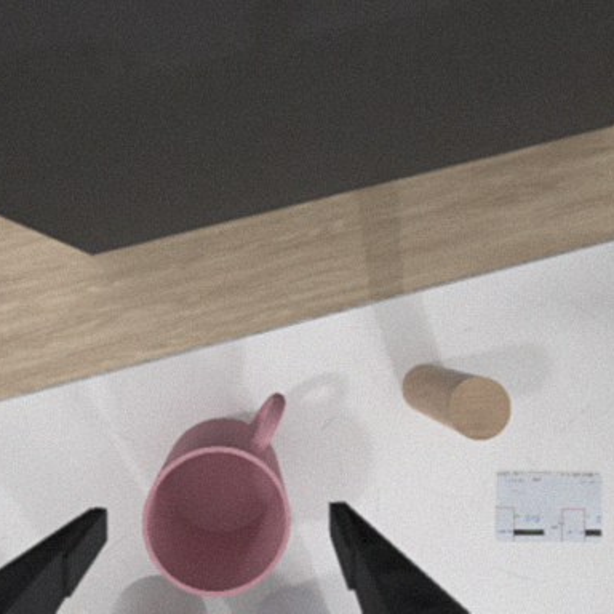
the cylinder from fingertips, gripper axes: right 13 centimetres, up 0 centimetres and forward 16 centimetres
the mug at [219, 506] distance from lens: 35 centimetres
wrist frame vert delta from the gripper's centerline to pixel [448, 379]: up 1 centimetre
